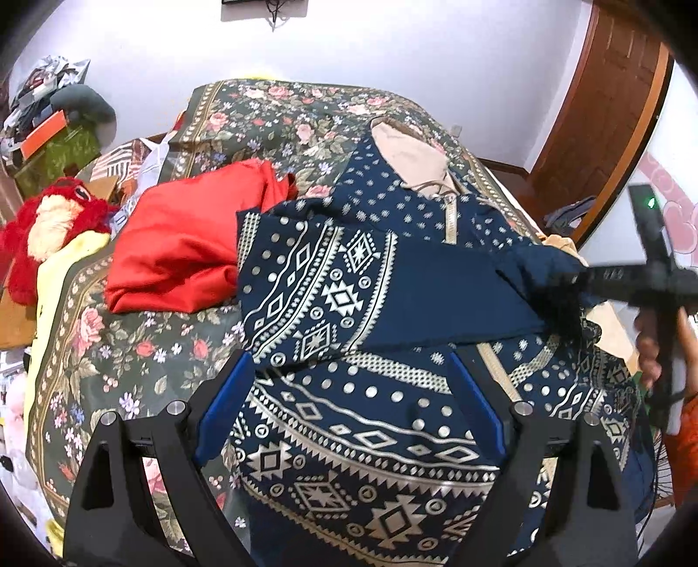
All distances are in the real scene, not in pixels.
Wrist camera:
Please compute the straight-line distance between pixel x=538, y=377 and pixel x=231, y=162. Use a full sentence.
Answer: Between pixel x=538, y=377 and pixel x=231, y=162, the distance is 56.7 cm.
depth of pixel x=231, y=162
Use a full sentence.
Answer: From the lens, pixel x=231, y=162 is about 44.3 cm away.
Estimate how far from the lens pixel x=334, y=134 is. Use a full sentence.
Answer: Measured from the camera, pixel x=334, y=134 is 50.3 cm away.
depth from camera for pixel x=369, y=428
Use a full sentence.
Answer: The picture puts pixel x=369, y=428 at a depth of 16.4 cm.
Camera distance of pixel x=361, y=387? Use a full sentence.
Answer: Along the camera's viewing axis, pixel x=361, y=387 is 18.9 cm out.
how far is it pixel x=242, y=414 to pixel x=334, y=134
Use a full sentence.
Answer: Taking depth into account, pixel x=242, y=414 and pixel x=334, y=134 are 52.6 cm apart.
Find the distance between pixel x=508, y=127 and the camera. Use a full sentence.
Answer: In this image, the depth of pixel x=508, y=127 is roughly 147.5 cm.
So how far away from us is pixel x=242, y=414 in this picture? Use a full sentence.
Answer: The camera is separated from pixel x=242, y=414 by 19.3 cm.
